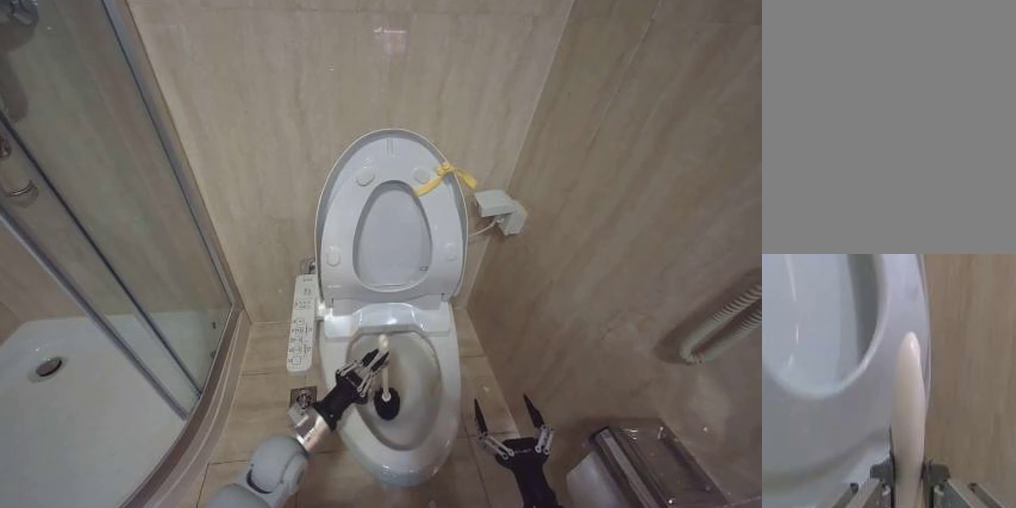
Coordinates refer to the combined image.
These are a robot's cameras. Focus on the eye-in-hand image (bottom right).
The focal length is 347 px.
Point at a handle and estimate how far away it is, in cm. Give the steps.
Pixel: (911, 409)
Endpoints: (891, 422), (925, 422)
Size in the image = 925 - 891 = 34 px
Physical size ≈ 2.1 cm
Distance from the camera = focal length · physical size / size in the image = 347 · 2.1 / 34 = 21.4 cm
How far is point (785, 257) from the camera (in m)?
0.41
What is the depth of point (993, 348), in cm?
72.7
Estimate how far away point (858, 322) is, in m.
0.47
